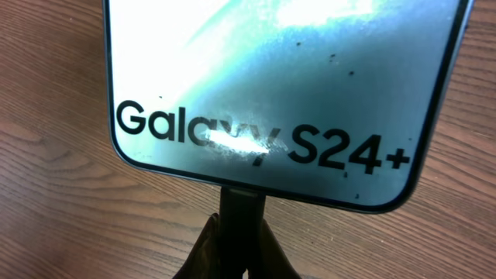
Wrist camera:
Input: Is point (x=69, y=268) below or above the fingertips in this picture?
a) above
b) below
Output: b)
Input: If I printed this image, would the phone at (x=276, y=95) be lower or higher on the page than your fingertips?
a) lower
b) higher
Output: b)
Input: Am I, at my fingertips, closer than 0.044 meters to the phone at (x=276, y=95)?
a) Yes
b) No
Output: b)
